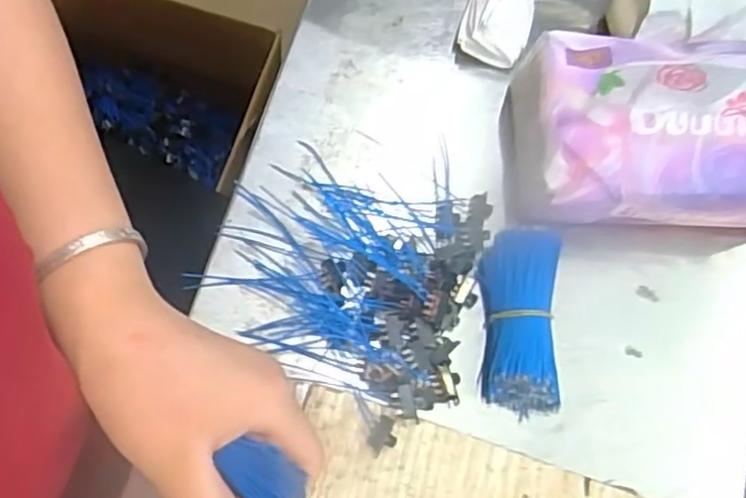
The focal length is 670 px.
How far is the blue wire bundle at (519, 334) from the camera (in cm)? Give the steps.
Edges: (519, 228), (518, 417)
Real size ≈ 9.9 cm
Apparent size = √((519 - 518)² + (417 - 228)²) = 189 px
Depth = focal length · real size / apparent size = 670 · 9.9 / 189 = 35.1 cm
